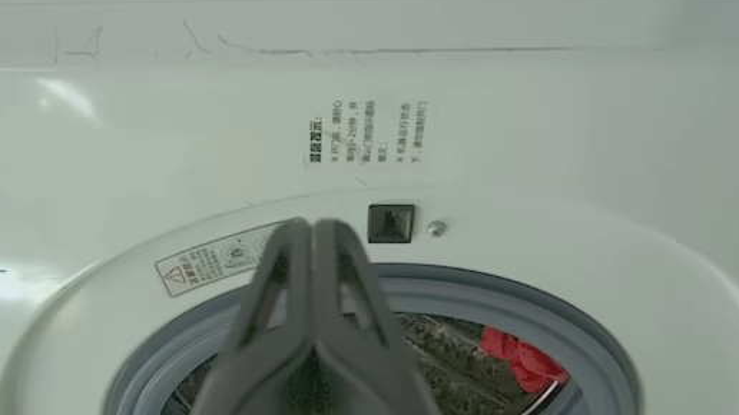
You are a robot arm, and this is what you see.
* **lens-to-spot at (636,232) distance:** 35 cm.
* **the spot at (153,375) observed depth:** 40 cm.
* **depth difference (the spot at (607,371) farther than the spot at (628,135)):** 13 cm.
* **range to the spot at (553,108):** 28 cm.
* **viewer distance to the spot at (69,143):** 27 cm.
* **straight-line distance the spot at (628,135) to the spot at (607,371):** 18 cm.
